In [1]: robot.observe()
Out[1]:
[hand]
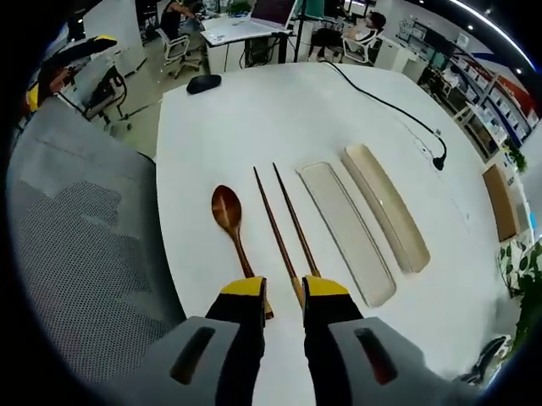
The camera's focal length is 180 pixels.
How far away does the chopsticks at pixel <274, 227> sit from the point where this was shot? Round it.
23 cm
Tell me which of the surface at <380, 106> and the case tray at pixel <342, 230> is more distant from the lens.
the surface at <380, 106>
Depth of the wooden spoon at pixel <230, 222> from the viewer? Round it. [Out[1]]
22 cm
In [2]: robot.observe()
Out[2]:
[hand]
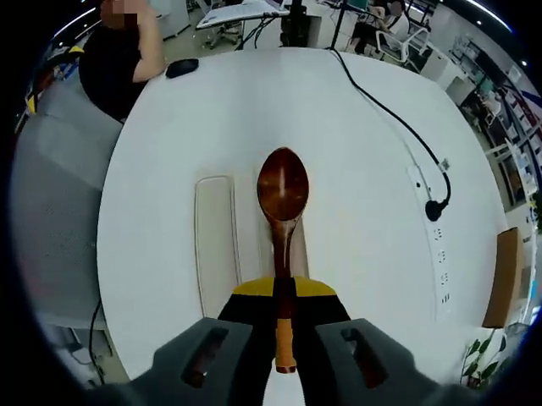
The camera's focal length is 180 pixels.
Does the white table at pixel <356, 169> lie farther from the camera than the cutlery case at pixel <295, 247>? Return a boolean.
true
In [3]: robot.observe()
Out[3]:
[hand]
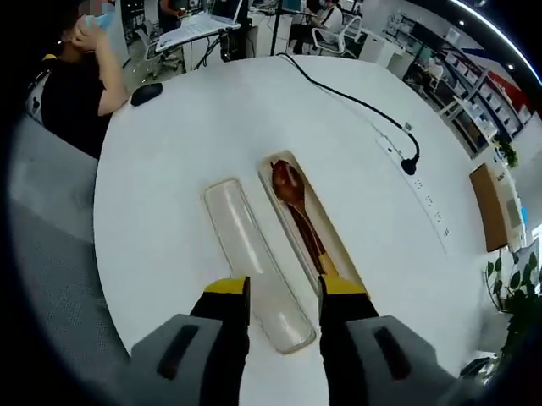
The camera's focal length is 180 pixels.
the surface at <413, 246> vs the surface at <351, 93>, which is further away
the surface at <351, 93>
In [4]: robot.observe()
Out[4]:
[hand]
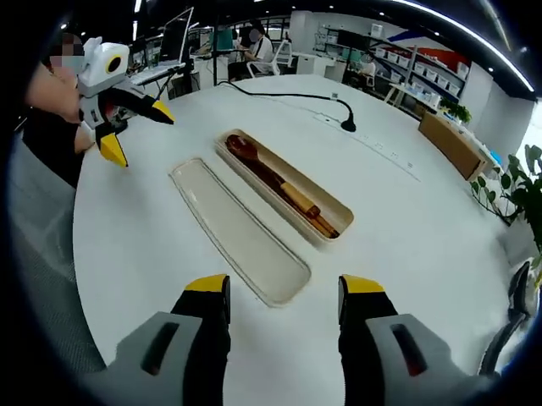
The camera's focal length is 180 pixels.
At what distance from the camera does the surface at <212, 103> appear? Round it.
44 cm
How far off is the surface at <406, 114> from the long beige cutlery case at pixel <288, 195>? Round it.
87 cm
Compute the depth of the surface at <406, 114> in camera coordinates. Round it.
65 cm
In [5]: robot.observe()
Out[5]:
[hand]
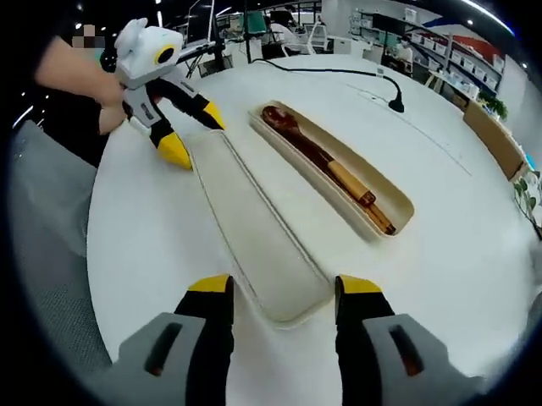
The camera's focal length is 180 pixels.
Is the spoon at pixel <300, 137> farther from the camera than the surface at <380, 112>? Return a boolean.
false
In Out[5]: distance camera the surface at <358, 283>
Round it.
9 cm
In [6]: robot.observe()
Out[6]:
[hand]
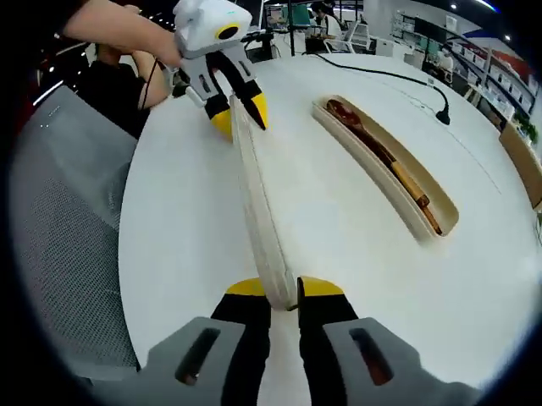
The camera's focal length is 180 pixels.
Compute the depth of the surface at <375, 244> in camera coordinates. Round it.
13 cm
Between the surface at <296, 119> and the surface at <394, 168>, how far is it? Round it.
15 cm
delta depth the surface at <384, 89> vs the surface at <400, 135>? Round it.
10 cm
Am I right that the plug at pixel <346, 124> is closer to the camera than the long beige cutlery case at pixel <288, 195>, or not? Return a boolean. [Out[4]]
false
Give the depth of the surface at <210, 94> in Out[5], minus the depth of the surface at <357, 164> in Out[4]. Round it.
6 cm
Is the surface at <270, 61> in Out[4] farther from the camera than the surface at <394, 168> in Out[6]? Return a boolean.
true
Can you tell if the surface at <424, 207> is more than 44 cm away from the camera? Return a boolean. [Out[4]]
false
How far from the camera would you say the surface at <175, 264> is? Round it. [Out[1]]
20 cm
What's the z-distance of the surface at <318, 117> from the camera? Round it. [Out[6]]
23 cm
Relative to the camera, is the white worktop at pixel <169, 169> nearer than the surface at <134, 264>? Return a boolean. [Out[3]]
false
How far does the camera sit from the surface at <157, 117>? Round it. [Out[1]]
146 cm
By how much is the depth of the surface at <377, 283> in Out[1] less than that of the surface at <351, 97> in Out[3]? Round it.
14 cm
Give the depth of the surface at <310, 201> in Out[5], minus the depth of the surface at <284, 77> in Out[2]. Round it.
-17 cm
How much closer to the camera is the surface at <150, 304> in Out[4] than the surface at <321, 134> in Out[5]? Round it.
7 cm
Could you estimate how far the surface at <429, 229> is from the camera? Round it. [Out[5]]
14 cm
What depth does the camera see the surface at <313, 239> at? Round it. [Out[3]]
20 cm
